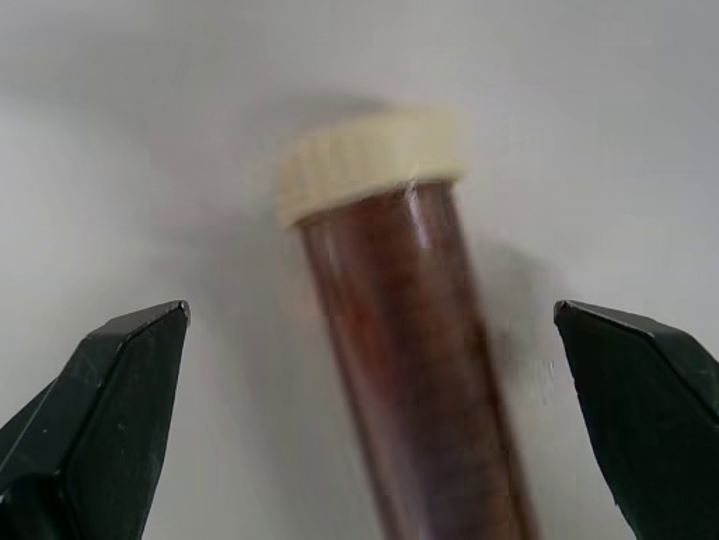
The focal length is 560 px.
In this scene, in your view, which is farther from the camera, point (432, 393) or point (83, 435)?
point (432, 393)

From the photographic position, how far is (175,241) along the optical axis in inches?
4.34

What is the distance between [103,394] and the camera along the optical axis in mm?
65

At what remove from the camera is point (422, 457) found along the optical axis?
0.09 meters

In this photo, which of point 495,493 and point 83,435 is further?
point 495,493

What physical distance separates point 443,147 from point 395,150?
0.40 inches

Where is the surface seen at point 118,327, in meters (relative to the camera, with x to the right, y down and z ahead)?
(-0.035, 0.008, 0.078)

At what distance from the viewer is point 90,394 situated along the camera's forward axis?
64 mm

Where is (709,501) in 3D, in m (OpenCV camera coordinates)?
(0.042, 0.028, 0.067)

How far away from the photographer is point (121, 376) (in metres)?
0.07

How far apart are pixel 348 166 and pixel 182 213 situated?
3.7cm

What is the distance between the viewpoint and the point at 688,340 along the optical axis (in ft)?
0.25

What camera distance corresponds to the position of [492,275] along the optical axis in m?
0.11

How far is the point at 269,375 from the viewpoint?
107 millimetres

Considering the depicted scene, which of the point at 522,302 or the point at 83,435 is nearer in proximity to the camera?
the point at 83,435

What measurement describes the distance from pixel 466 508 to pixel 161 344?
0.06 meters

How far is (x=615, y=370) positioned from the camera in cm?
8.4

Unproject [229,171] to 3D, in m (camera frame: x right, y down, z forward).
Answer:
(-0.026, -0.020, 0.110)

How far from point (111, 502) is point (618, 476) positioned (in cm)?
7.2

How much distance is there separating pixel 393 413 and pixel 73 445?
5.1 cm

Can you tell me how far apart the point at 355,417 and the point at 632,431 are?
0.05 metres
